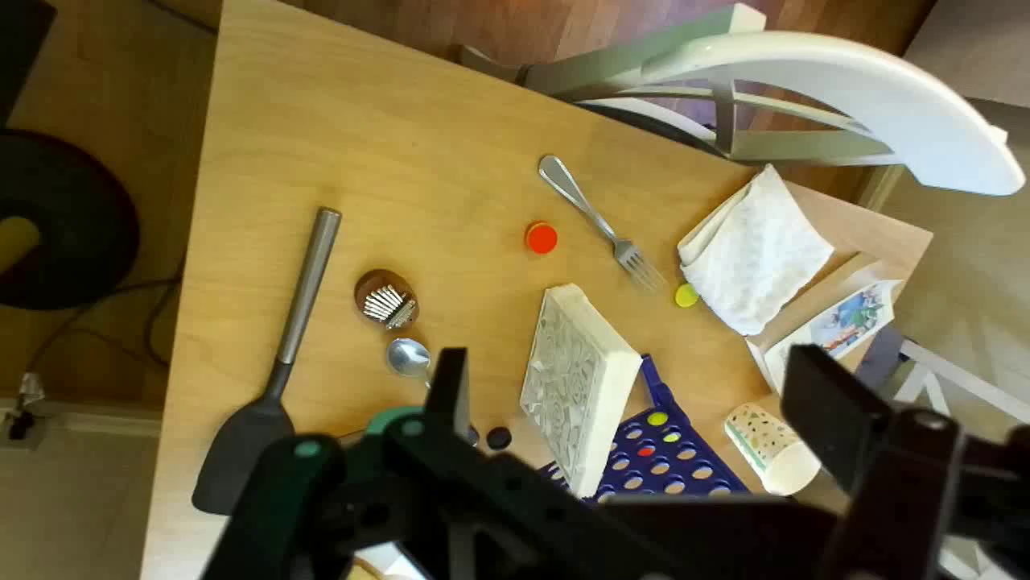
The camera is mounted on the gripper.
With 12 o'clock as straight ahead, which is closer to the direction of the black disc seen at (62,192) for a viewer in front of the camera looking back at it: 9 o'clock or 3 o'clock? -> 3 o'clock
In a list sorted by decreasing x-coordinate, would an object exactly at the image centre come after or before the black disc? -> before
